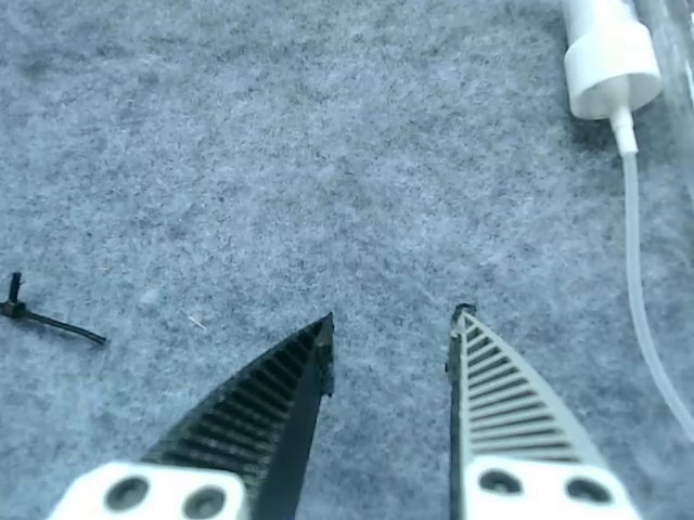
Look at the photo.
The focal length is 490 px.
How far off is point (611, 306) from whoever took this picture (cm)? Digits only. 13
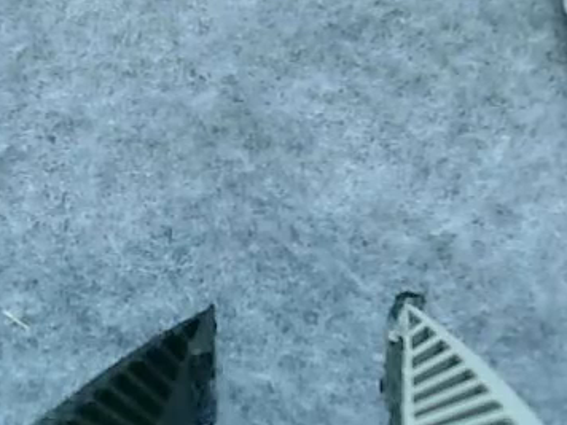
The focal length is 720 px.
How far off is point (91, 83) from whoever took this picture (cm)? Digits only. 15
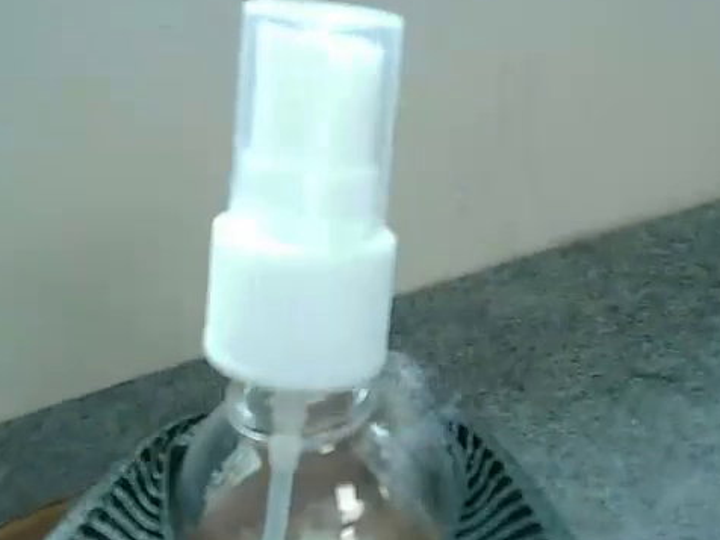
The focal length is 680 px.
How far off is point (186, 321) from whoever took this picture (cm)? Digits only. 34
